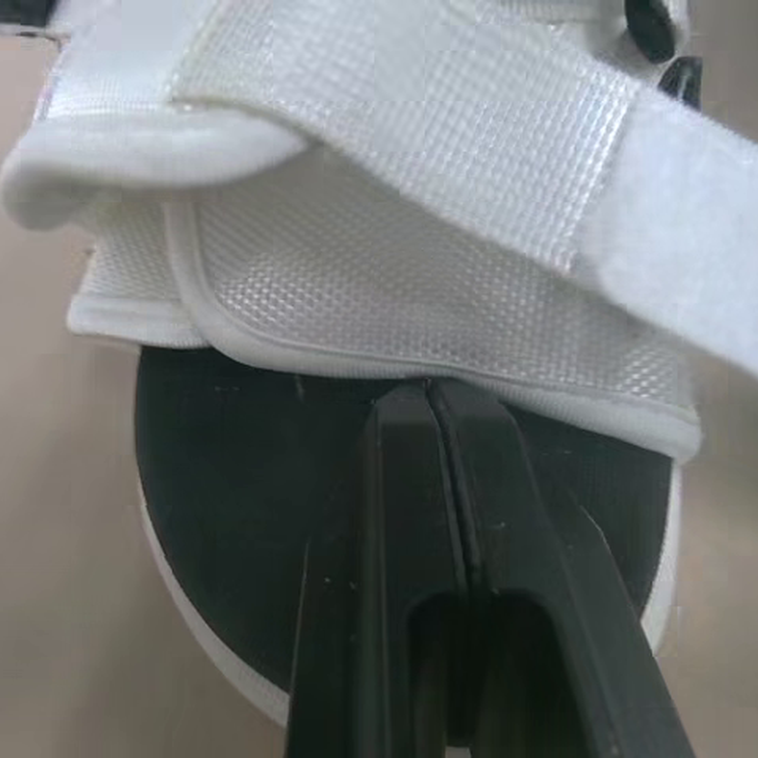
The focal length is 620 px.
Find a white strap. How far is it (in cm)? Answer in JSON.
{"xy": [526, 142], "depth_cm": 7.4}
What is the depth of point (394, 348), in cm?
9.6
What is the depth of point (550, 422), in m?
0.096
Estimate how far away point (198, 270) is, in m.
0.099
